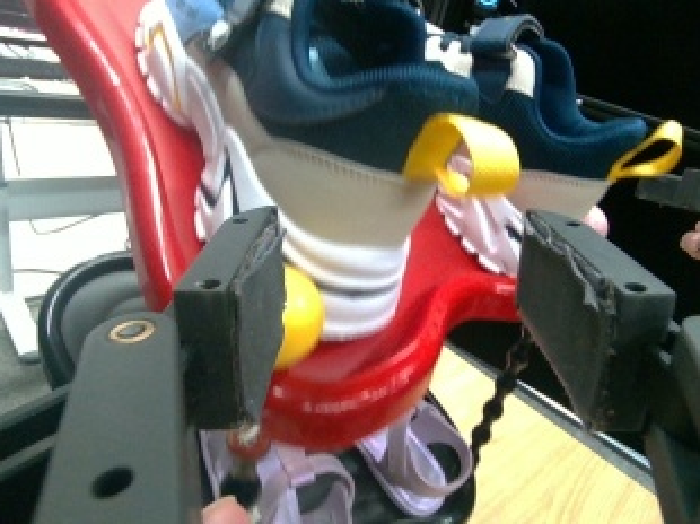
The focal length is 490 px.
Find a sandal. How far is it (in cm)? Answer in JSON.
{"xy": [405, 466], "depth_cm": 35.3}
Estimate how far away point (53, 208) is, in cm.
157.9
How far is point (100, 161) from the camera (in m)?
1.752
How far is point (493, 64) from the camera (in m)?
0.258
